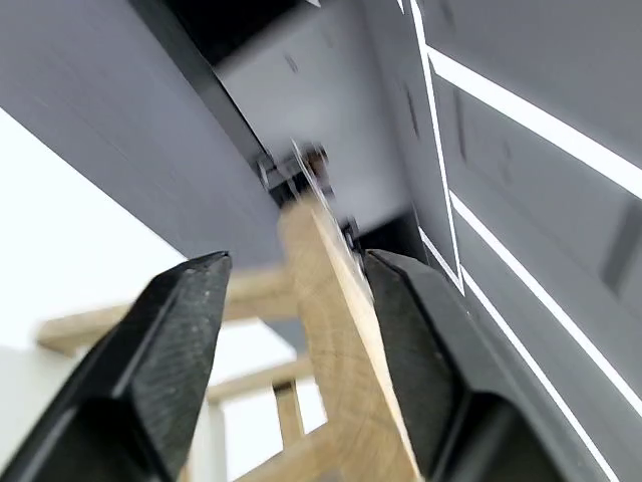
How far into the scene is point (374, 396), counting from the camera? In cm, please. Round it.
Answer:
about 10 centimeters
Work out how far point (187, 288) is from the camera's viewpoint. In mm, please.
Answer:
about 71 millimeters
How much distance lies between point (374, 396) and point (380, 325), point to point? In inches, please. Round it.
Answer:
about 1 inch
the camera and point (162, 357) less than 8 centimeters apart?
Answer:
yes
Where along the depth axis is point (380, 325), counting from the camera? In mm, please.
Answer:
about 84 millimeters
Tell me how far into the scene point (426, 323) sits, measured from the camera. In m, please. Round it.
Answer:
about 0.06 meters
